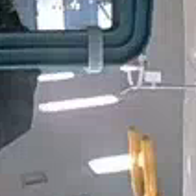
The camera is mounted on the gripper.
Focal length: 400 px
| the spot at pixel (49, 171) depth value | 12.3 ft. |
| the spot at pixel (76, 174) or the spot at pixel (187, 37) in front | The spot at pixel (187, 37). |
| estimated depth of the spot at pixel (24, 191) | 11.5 ft. |
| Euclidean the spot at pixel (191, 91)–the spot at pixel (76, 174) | 10.8 ft. |
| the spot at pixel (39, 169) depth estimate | 12.3 ft. |
